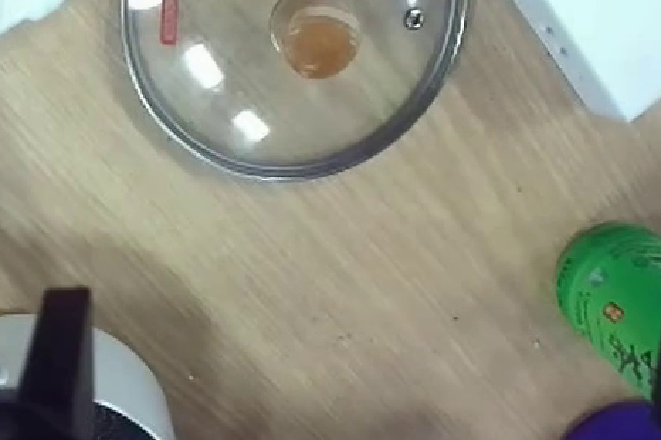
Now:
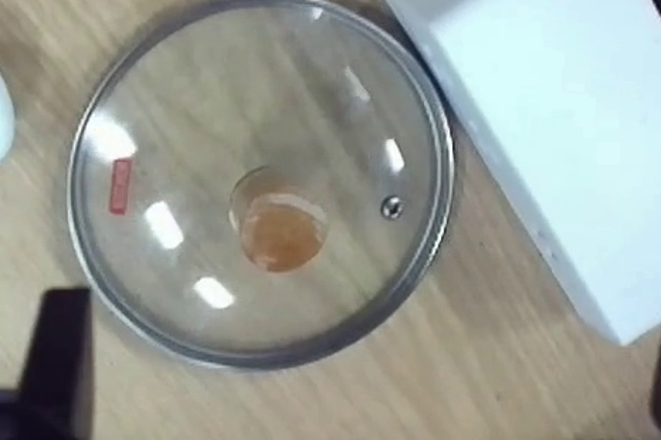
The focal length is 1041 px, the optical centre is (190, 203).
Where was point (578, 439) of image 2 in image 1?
[592, 221]
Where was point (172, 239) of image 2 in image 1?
[217, 67]
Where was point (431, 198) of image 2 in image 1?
[448, 7]
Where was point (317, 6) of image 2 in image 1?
out of view
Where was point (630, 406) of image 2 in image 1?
[636, 187]
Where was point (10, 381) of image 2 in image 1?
[82, 211]
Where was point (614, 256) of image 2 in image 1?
[619, 42]
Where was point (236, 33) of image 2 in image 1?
out of view
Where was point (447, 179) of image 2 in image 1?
out of view
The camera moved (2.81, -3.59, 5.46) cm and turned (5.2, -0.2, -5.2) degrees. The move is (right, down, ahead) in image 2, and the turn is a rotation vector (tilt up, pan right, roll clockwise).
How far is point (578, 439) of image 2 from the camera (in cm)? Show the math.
In image 1: (592, 221)
Lens distortion: small
Corrected for the turn = (592, 221) rotated by (-5.2, 0.2, 5.2) degrees = (592, 353)
Shift in y = 353 - 439 = -86 px
Pixels from centre = 353 - 203 = 150 px
Depth = (focal length * move down - pixels from centre * move ahead) / shift = (1041 * (-3.59) - 150 * 5.46) / (-86) = (-3737.19 - 819) / (-86) = -4556.19 / (-86) = 53.0 cm
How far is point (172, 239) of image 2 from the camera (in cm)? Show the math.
In image 1: (217, 67)
Lens distortion: small
Corrected for the turn = (217, 67) rotated by (-5.2, 0.2, 5.2) degrees = (228, 165)
Shift in y = 165 - 239 = -74 px
Pixels from centre = 165 - 203 = -38 px
Depth = (focal length * move down - pixels from centre * move ahead) / shift = (1041 * (-3.59) - (-38) * 5.46) / (-74) = (-3737.19 - (-207.48)) / (-74) = -3529.71 / (-74) = 47.7 cm
